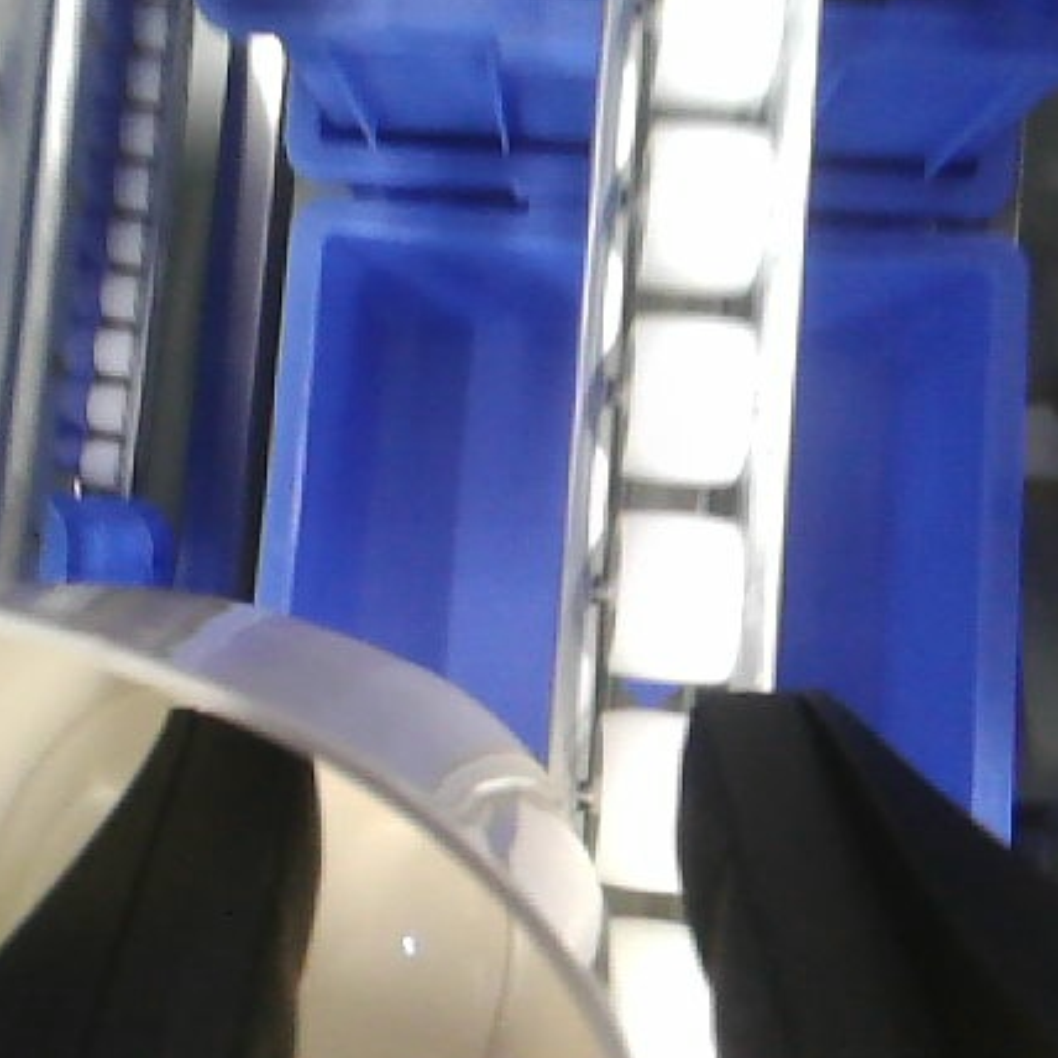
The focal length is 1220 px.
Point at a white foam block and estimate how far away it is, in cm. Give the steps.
Pixel: (683, 562)
Edge pixels: (673, 680), (687, 515)
Span in the image = √((687 - 673)² + (680 - 515)²) = 166 px
Physical span ≈ 3.0 cm
Distance = focal length · physical span / span in the image = 1220 · 3.0 / 166 = 22.0 cm
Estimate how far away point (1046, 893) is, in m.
0.084
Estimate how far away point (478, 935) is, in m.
0.161
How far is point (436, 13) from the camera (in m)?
0.471
